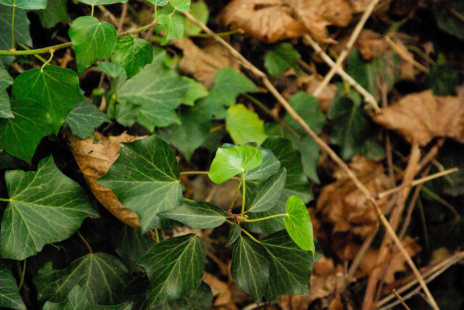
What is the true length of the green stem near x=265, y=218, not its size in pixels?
Around 1.1 inches long.

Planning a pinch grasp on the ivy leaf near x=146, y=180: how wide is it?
Looks like 2.2 inches.

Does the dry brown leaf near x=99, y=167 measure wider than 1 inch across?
yes

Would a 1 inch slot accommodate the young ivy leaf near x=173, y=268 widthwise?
no

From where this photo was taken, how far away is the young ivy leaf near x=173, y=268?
Roughly 8.7 inches from the viewpoint.

